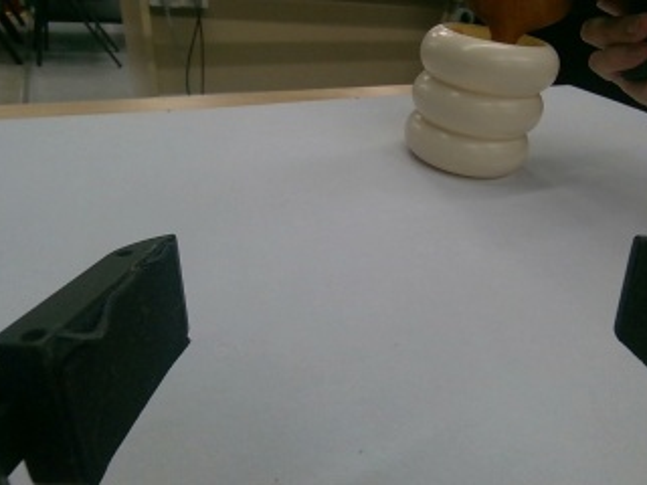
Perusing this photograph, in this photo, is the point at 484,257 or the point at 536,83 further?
the point at 536,83

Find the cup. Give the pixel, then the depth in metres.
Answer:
[484, 100], 0.306 metres

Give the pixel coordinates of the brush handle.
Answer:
(520, 13)

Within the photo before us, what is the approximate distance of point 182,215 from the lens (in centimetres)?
26.8

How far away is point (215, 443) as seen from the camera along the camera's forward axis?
0.153 metres

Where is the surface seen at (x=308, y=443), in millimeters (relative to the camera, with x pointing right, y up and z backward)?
(-5, -71, -155)

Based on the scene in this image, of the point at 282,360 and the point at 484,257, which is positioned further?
the point at 484,257

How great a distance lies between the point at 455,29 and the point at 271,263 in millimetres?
246

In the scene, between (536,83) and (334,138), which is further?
(334,138)

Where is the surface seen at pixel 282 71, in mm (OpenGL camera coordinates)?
(-145, 608, -1573)

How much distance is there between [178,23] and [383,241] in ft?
4.588

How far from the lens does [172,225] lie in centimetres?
25.8

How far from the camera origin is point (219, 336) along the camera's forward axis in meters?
0.193

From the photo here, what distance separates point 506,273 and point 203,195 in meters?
0.193

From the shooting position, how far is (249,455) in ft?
0.493

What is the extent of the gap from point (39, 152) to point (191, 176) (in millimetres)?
107

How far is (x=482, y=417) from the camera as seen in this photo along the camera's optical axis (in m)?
0.168

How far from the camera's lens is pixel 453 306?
0.219 m

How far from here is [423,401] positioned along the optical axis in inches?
6.78
